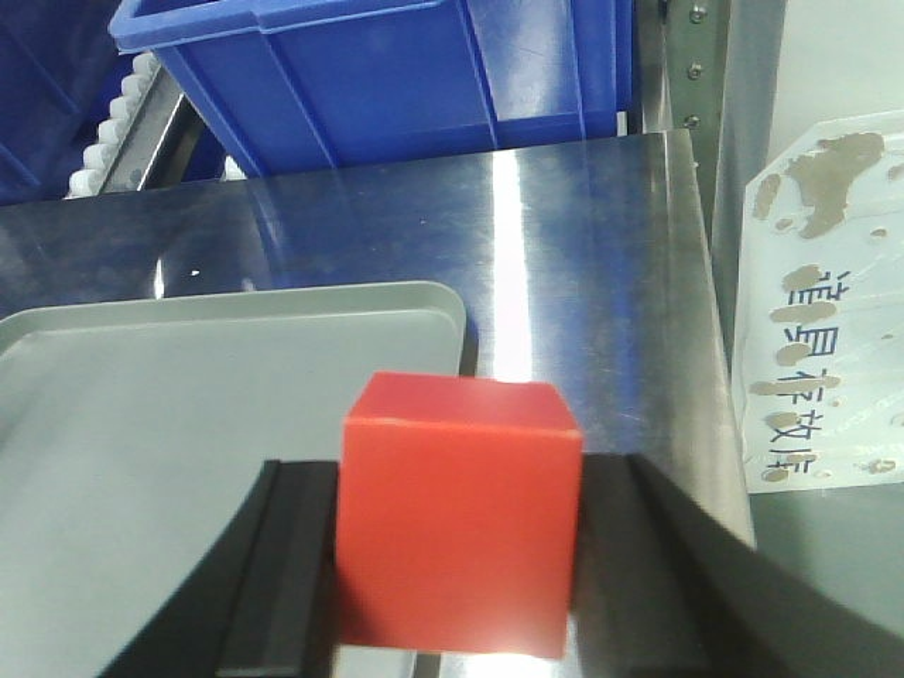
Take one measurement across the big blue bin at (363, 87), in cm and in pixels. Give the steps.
Real size ~ 32.5 cm
Endpoints: (184, 87), (629, 87)
Apparent size = 629 - 184 = 445 px
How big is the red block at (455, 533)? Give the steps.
Real size ~ 4.2 cm
Endpoints: (448, 650), (466, 378)
Apparent size = sqrt((466 - 448)**2 + (650 - 378)**2) = 273 px
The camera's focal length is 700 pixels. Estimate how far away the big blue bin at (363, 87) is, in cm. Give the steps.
Distance = focal length * real size / apparent size = 700 * 32.5 / 445 = 51.1 cm
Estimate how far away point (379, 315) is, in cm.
41.9
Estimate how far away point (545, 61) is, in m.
0.474
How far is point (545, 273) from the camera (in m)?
0.418
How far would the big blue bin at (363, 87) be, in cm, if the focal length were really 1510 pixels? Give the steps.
Distance = focal length * real size / apparent size = 1510 * 32.5 / 445 = 110.3 cm
